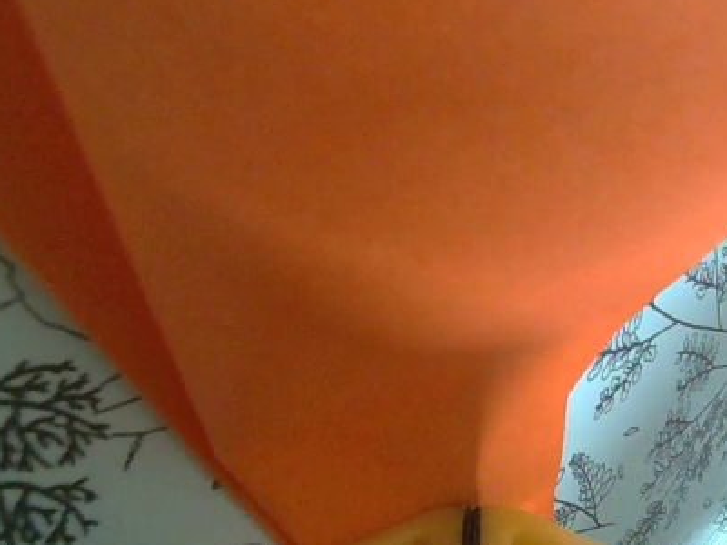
Query: Is the paper located at (x=411, y=173) less than 16cm from the camera? Answer yes or no.
Result: yes
Query: Depth estimate for the spot at pixel (x=433, y=484), please. Measure in cm. A rough figure will do. Reply in plain English.
Result: Looks like 9cm.
Query: I need the actual distance from the spot at pixel (x=651, y=515) to the spot at pixel (x=328, y=106), not the on-screen one. Measure in cm. A rough figure will do. Reply in plain English.
Result: About 12cm.
